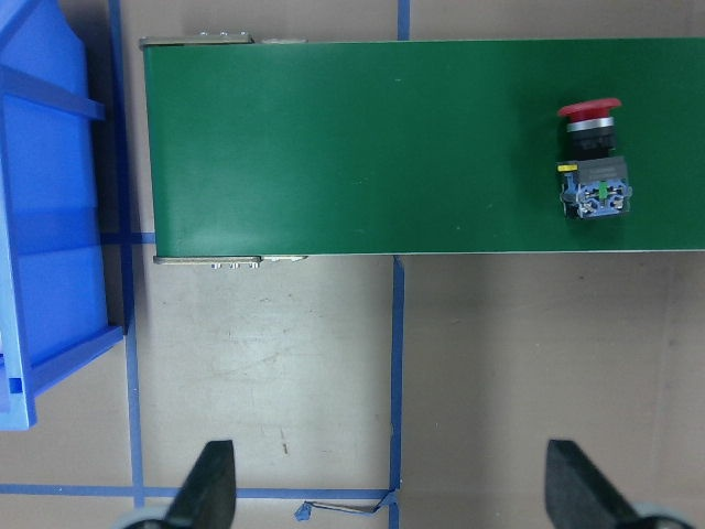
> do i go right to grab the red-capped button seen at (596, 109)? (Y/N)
Y.
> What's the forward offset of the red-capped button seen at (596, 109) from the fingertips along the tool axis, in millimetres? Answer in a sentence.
Measured along the approach axis, the fingertips are short of the red-capped button seen at (596, 109) by 209 millimetres.
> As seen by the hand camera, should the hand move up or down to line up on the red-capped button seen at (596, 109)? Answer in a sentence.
For the jaws to point directly at the red-capped button seen at (596, 109), the camera frame direction is up.
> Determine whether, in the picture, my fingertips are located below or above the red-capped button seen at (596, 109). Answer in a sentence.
The fingertips appear below the red-capped button seen at (596, 109) in the picture.
